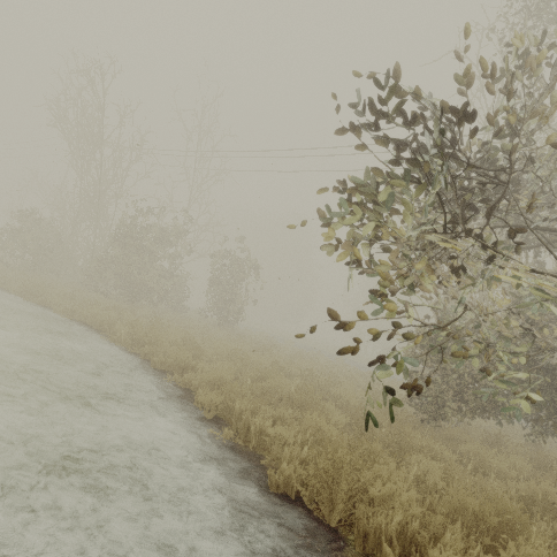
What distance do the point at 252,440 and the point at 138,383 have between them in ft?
10.3

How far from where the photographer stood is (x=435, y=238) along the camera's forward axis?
3.36 meters

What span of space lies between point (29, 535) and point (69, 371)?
4.76 meters

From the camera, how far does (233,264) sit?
68.9 ft

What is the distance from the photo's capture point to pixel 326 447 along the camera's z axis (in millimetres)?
4671

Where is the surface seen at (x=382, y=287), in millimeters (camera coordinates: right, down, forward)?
(995, 92, 3518)

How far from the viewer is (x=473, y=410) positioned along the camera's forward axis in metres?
8.56

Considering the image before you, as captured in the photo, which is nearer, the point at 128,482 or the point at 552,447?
the point at 128,482

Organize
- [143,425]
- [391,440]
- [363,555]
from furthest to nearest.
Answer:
[391,440]
[143,425]
[363,555]

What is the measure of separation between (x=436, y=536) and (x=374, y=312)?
8.13 feet

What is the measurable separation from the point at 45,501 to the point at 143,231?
635 inches

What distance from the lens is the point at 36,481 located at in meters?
3.51

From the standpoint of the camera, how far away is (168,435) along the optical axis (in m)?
5.19

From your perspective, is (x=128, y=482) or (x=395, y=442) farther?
(x=395, y=442)

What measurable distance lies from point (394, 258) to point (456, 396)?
703 centimetres

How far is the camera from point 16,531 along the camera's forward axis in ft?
9.26

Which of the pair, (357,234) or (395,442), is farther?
(395,442)

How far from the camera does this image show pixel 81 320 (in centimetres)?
1224

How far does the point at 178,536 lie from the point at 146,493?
724 mm

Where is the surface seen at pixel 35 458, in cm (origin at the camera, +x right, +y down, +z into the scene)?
(-265, 197, 391)

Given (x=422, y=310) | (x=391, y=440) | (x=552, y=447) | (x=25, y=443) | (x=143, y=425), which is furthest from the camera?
(x=422, y=310)

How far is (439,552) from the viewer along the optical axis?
3.16m

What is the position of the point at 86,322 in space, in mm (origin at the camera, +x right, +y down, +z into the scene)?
(-6332, 1494, 12106)
